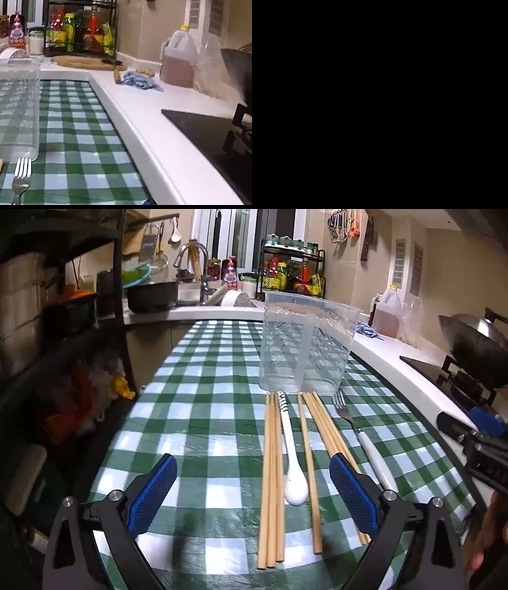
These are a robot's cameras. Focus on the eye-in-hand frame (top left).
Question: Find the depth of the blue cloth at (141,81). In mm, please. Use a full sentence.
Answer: The blue cloth at (141,81) has a depth from the camera of 636 mm.

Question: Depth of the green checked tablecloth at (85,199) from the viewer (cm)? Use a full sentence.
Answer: From the viewpoint of this photo, the green checked tablecloth at (85,199) is 23.5 cm away.

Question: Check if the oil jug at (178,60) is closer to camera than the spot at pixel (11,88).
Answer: no

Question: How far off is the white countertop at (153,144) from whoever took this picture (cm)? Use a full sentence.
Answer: The white countertop at (153,144) sits 29.7 cm from the camera.

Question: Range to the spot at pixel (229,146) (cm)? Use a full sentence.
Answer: Measured from the camera, the spot at pixel (229,146) is 34.7 cm away.

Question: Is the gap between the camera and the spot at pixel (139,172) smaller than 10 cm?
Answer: no

